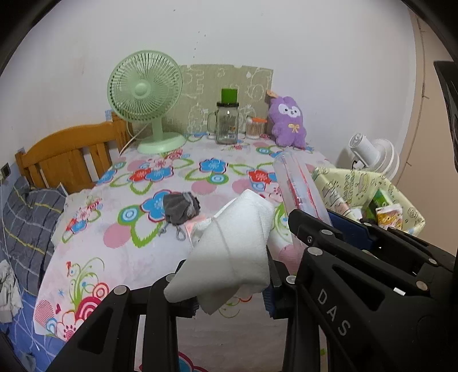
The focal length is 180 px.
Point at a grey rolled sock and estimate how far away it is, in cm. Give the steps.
Pixel: (180, 207)
Edges: (177, 238), (182, 192)
Apparent size = √((182 − 177)² + (238 − 192)²) = 46 px
Real size ≈ 7.4 cm
Distance from the camera = focal length × real size ÷ apparent size = 180 × 7.4 ÷ 46 = 29.0 cm
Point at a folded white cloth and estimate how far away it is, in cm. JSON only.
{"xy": [229, 251], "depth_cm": 7.0}
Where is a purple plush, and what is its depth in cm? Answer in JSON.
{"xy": [287, 121], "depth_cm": 55.2}
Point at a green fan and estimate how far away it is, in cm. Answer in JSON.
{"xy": [146, 97], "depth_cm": 35.8}
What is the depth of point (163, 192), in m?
0.346
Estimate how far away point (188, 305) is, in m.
0.063
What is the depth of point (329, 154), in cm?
79.0
